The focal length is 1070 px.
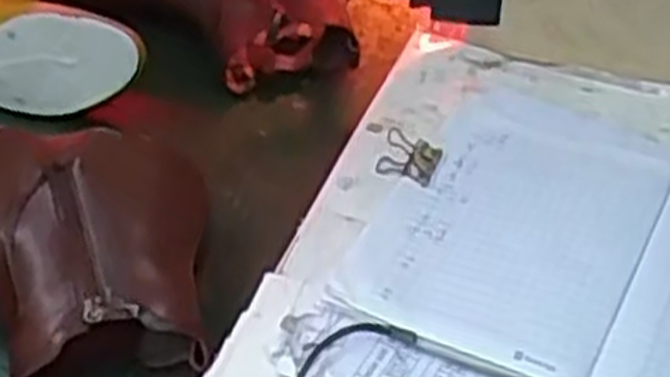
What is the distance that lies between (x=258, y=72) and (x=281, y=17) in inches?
2.32

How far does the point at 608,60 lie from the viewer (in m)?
0.769

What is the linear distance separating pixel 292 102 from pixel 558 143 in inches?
8.22

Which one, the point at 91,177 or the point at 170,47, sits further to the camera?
the point at 170,47

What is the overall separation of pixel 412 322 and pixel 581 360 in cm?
9.3

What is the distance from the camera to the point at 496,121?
0.729m

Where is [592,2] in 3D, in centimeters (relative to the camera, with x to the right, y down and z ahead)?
(18.1, -13.1, 75.0)

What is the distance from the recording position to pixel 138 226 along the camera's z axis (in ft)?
2.084

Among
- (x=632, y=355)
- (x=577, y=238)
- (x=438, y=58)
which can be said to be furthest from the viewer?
(x=438, y=58)

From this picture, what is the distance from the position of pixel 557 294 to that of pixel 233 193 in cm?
24.8

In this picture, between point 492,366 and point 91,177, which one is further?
point 91,177

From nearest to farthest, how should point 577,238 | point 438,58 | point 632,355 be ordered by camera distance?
point 632,355
point 577,238
point 438,58

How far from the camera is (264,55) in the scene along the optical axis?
84.4 cm

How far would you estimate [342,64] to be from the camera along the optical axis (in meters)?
0.812

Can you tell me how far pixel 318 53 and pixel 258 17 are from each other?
5.4cm

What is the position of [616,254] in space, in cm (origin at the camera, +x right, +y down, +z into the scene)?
(16.5, 3.8, 62.4)

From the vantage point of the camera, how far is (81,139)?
26.13 inches

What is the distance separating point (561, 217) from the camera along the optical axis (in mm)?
657

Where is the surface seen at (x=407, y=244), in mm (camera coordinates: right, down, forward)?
(44, 34, 647)

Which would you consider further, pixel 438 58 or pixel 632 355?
pixel 438 58

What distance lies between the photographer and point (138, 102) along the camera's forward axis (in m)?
0.831

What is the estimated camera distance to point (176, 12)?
84.6 cm

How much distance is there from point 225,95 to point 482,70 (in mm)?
199
